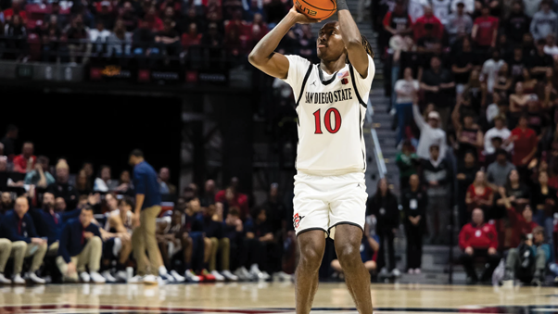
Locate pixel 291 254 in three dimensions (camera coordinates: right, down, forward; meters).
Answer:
(0.24, 1.90, 18.13)

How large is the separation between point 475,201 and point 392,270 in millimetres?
2001

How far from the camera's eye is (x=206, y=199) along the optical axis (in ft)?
60.3

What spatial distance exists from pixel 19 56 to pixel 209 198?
5.18 meters

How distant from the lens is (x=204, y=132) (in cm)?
2220

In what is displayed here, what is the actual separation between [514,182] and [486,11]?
5.80 m

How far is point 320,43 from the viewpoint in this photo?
545cm

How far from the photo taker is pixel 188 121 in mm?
22102

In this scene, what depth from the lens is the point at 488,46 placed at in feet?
69.2

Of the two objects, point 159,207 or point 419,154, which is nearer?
point 159,207

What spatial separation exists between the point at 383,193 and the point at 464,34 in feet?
17.6

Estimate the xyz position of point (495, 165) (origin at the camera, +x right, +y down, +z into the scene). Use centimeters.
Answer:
(416, 16, 1781)

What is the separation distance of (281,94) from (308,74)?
14.9 meters

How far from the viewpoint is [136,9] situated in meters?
21.8

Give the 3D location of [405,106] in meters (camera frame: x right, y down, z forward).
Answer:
(2.61, -1.03, 19.14)

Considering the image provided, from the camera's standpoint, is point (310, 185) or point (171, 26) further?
point (171, 26)

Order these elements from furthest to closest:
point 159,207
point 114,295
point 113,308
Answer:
point 159,207 > point 114,295 > point 113,308

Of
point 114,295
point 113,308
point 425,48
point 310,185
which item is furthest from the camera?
point 425,48

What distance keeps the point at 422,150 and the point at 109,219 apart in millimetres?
6287

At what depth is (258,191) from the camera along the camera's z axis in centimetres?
2136

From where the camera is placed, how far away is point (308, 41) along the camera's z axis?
21.1 meters

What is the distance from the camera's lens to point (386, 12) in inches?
877

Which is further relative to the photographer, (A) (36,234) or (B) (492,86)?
(B) (492,86)
